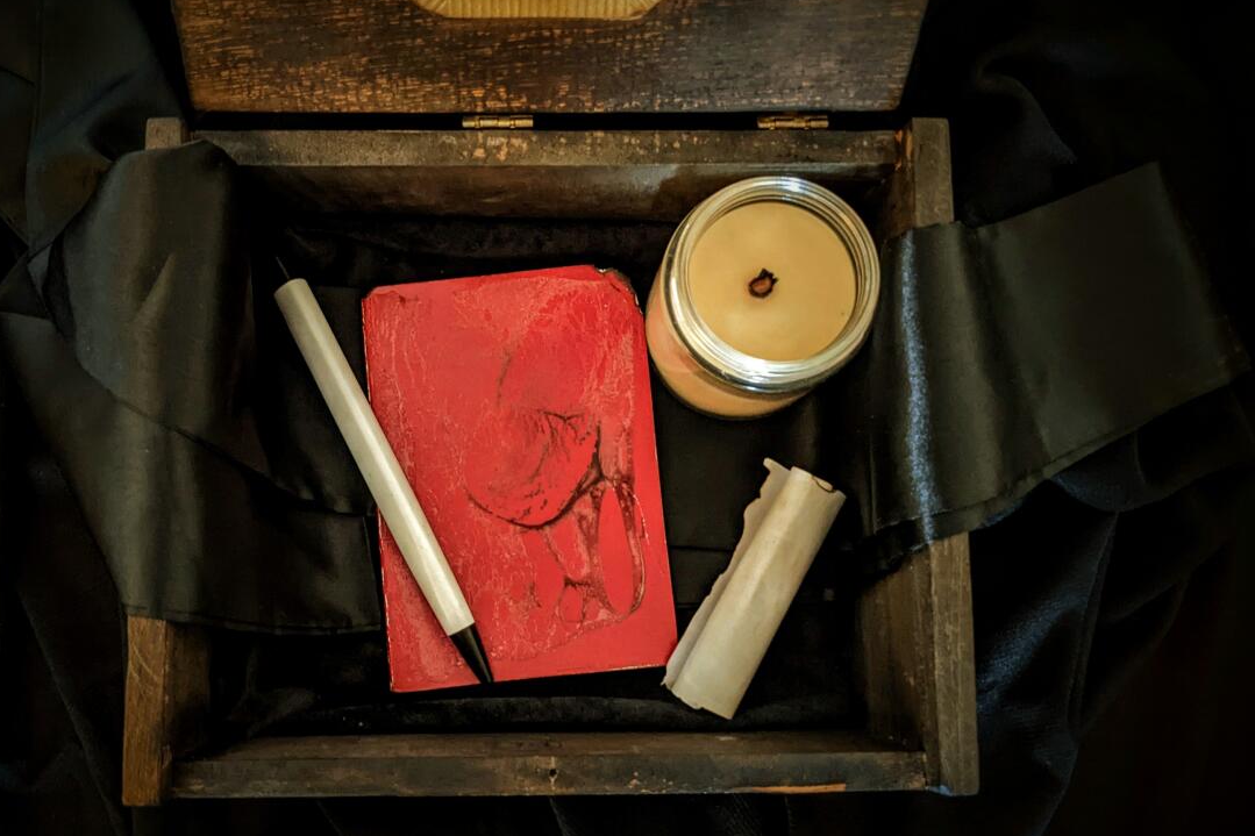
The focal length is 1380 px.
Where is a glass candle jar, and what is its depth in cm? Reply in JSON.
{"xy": [760, 295], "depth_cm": 42.3}
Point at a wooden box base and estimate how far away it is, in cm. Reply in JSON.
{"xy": [591, 761], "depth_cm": 41.4}
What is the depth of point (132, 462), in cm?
41.1
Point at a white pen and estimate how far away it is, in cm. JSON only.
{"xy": [380, 470], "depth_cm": 44.6}
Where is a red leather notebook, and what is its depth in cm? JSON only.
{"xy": [522, 471], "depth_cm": 46.4}
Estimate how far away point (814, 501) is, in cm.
44.6
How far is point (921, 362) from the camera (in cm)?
42.9
